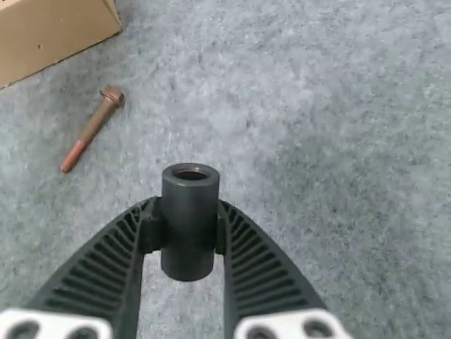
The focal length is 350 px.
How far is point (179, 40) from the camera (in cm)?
29.6
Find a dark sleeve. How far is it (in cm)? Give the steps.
Location: (189, 225)
Opposite edges: (190, 163), (190, 281)
Size in pixels = 281 - 163 = 118 px
Physical size ≈ 4.3 cm
Depth = focal length * physical size / size in pixels = 350 * 4.3 / 118 = 12.8 cm
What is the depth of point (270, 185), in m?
0.233
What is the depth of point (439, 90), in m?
0.232
